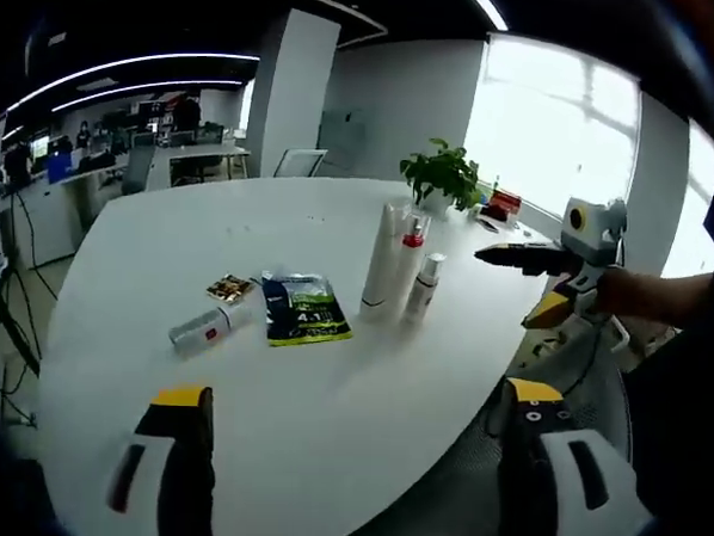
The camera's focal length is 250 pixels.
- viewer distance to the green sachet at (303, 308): 37.6cm
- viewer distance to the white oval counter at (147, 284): 33.2cm
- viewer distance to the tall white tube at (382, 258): 33.2cm
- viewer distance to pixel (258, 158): 262.2cm
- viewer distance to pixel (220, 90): 433.7cm
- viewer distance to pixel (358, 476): 17.9cm
